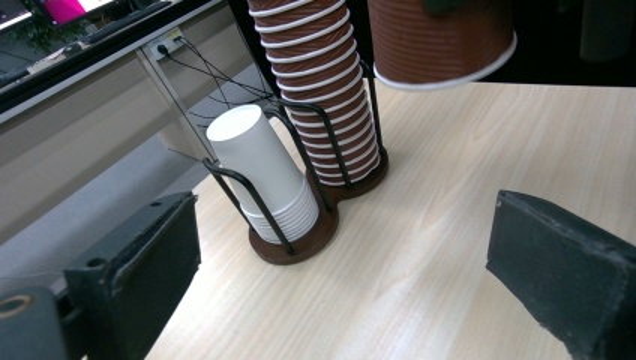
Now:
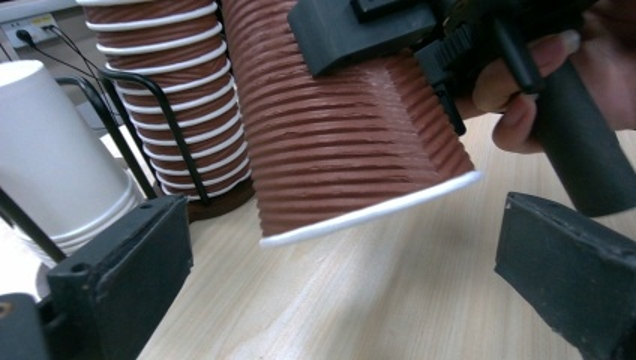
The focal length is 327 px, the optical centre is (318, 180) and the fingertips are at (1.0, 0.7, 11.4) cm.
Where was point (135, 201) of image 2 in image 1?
[308, 189]
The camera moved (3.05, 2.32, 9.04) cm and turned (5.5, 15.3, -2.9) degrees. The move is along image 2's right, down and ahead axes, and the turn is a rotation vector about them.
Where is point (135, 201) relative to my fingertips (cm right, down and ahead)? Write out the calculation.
Match in image 1: (308, 189)
Lens distortion: small
Without the rotation = (308, 189) rotated by (-5.5, -15.3, 2.9) degrees = (216, 219)
Shift in x = 216 - 135 = 81 px
Pixels from centre = 216 - 318 = -102 px
Depth = (focal length * move right - pixels from centre * move ahead) / shift = (327 * 3.05 - (-102) * 9.04) / 81 = (997.35 - (-922.08)) / 81 = 1919.43 / 81 = 23.7 cm
Right of the camera = (x - centre x) * depth / focal length = (135 - 318) * 23.7 / 327 = -13.3 cm
Down from the camera = (y - centre y) * depth / focal length = (201 - 180) * 23.7 / 327 = 1.5 cm
From the fingertips = (right, down, depth) - fingertips = (-13.3, 1.5, 23.7) - (1.0, 0.7, 11.4) = (-14.3, 0.8, 12.3) cm
Between the fingers? no
